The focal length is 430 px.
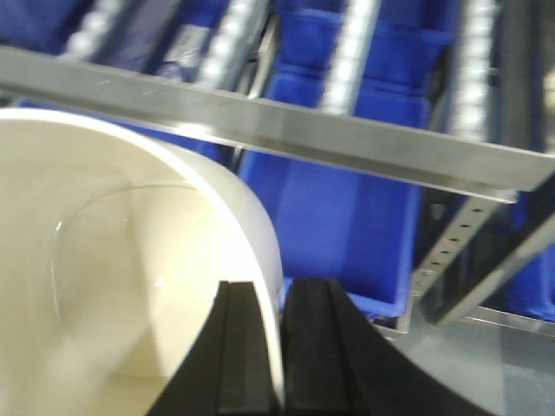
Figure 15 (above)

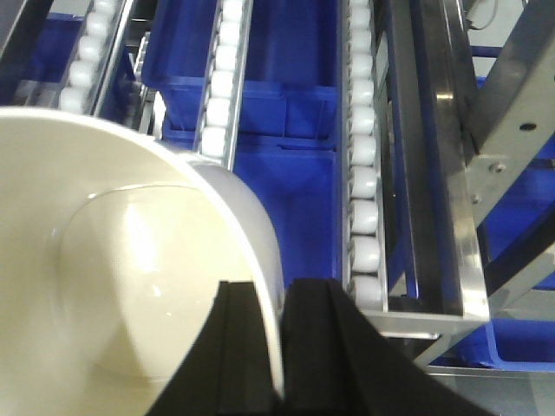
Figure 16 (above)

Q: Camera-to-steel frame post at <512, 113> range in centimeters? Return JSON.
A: {"value_cm": 33.0}
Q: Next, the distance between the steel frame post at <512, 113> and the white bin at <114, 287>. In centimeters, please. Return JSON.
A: {"value_cm": 30.5}
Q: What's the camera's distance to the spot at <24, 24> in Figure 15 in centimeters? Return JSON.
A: {"value_cm": 45.4}
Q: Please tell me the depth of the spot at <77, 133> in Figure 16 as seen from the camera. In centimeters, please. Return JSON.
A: {"value_cm": 11.6}
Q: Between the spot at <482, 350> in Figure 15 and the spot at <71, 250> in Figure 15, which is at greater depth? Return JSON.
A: {"value": "spot at <482, 350> in Figure 15"}
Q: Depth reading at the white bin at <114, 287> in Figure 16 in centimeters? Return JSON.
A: {"value_cm": 17.3}
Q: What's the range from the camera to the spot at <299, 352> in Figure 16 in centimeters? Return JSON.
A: {"value_cm": 8.6}
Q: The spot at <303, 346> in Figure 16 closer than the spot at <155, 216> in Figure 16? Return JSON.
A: {"value": true}
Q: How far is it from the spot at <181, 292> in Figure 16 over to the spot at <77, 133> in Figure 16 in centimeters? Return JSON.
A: {"value_cm": 8.0}
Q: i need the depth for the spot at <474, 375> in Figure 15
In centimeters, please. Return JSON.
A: {"value_cm": 105.0}
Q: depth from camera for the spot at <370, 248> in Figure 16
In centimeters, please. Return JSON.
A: {"value_cm": 38.4}
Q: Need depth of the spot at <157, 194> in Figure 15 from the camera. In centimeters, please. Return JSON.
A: {"value_cm": 16.8}
